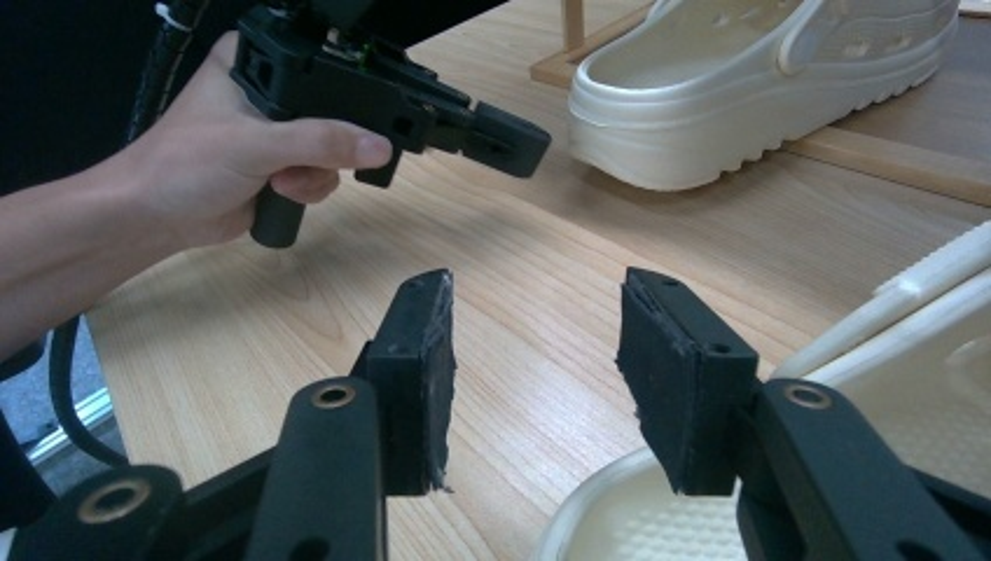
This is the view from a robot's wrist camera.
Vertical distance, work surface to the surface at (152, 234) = 5.7 cm
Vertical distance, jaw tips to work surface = 9.4 cm
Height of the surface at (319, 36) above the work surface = 11.6 cm
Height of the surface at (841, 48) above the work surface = 5.0 cm
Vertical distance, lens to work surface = 17.8 cm
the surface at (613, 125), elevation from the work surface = 4.8 cm
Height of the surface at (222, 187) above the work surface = 7.4 cm
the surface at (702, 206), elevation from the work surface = 0.0 cm
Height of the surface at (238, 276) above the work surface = 0.0 cm
